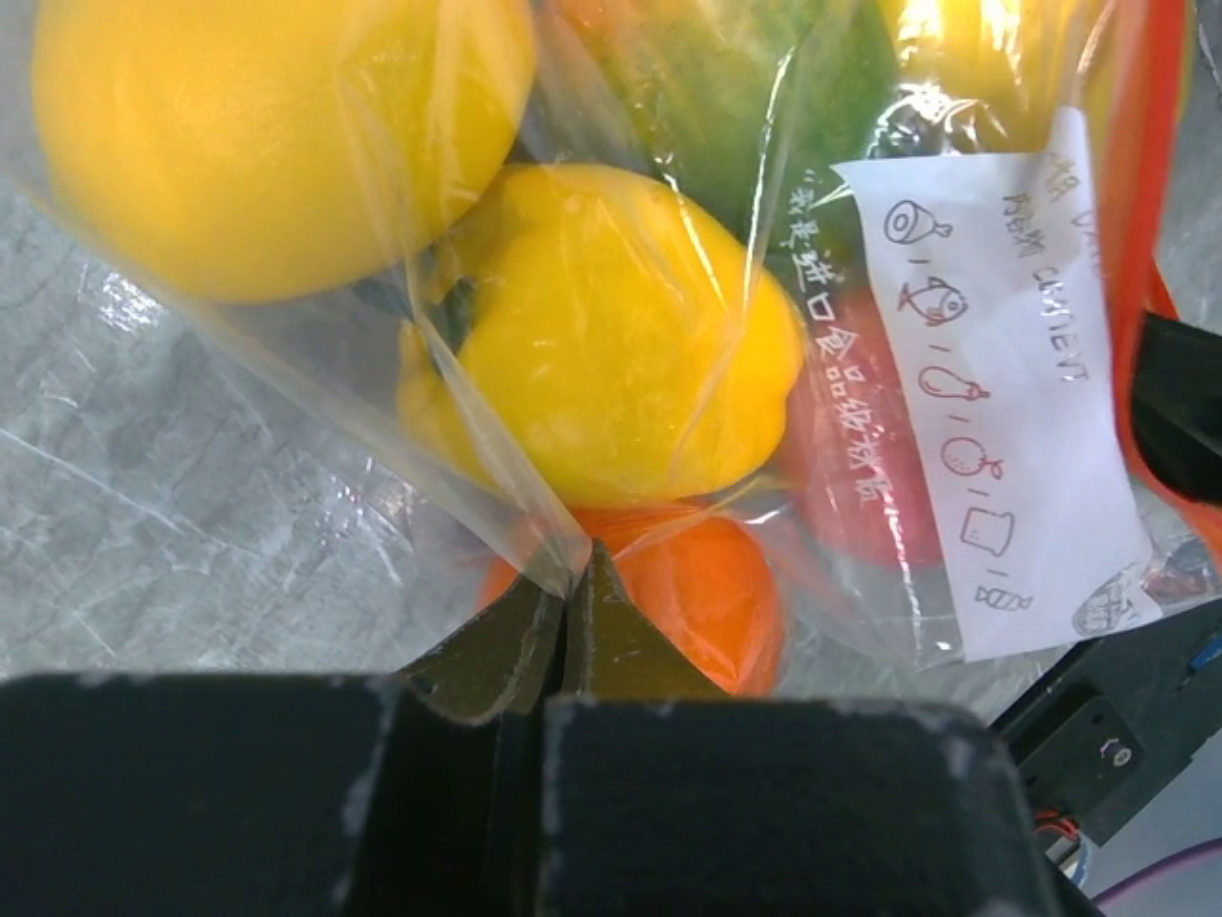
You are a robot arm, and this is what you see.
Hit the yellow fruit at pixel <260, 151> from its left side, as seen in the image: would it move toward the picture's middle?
yes
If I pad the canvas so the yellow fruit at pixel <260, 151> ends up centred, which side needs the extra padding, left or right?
left
